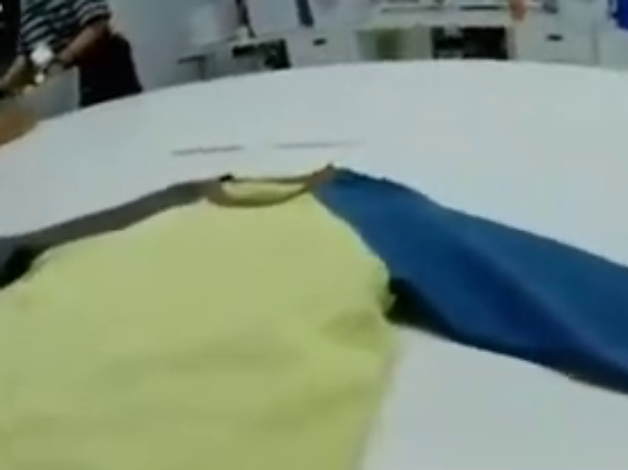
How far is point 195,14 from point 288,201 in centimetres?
277.4

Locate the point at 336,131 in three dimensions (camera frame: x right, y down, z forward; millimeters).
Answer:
(30, -135, 618)

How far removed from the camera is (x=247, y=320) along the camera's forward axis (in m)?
0.27

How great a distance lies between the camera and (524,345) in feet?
0.74

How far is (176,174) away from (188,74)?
2800mm

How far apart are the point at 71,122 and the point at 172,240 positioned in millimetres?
1073

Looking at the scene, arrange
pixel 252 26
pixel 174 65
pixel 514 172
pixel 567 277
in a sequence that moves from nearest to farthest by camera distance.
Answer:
pixel 567 277 < pixel 514 172 < pixel 252 26 < pixel 174 65

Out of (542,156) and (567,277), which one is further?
(542,156)

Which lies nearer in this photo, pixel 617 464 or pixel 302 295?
pixel 617 464

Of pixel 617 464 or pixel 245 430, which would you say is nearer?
pixel 617 464

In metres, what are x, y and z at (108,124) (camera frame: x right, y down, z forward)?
(-0.462, -0.264, 1.018)

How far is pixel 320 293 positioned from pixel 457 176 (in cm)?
22.8

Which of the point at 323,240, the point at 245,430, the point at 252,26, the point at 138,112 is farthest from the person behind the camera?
the point at 252,26

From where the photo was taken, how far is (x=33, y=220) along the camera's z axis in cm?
55.8

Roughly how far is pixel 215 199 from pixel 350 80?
20.97 inches

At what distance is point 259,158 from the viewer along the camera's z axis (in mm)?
571

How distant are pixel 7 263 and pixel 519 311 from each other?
0.44m

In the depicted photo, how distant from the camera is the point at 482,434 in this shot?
0.18 metres

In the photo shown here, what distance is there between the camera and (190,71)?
10.178 feet

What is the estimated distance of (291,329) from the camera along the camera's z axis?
0.841 ft

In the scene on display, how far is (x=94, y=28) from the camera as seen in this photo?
1.62m

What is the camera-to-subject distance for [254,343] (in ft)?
0.83

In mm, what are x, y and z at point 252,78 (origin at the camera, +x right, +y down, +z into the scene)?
(-143, -377, 1113)
